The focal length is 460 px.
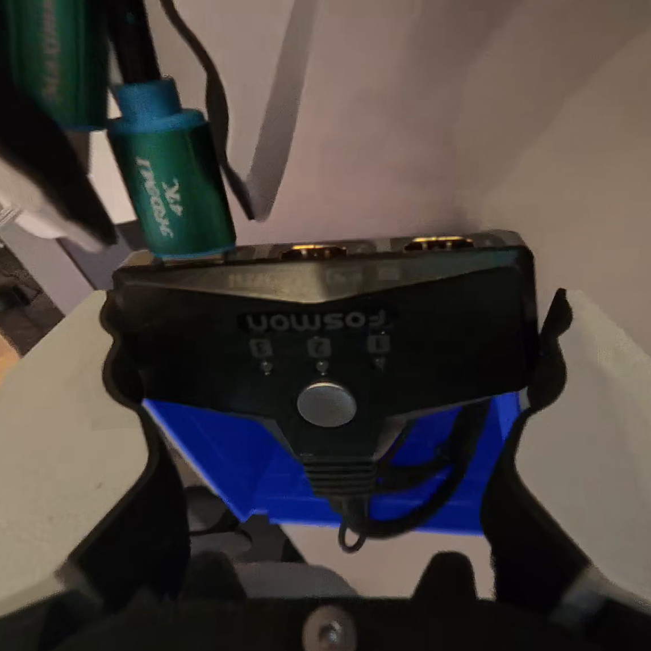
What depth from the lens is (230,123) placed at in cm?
7.2

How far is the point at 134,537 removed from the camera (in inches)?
2.65

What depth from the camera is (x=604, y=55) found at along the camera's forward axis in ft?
0.807

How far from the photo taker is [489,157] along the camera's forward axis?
0.295m

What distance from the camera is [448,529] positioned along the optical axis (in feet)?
1.381

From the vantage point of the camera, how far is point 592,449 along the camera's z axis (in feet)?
0.243

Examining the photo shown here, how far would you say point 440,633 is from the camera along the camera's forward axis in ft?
0.162

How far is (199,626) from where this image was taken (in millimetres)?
51

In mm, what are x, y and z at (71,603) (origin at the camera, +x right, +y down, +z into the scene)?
(-32, 35, 59)

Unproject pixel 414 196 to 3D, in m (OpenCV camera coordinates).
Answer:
(0.065, -0.093, 0.325)

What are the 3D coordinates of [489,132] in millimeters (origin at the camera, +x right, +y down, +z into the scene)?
(105, -123, 285)

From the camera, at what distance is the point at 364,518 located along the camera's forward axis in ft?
0.456
